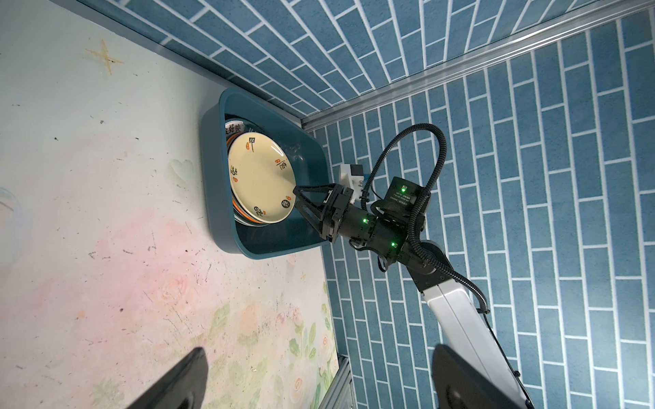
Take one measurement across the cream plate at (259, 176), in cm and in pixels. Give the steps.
Physical size ≈ 14.9 cm
Edges: (257, 133), (267, 222)
Apparent size = √((267 - 257)² + (222 - 133)²) = 90 px
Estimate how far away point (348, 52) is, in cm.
42.9
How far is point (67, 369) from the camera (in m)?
0.21
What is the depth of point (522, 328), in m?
0.55
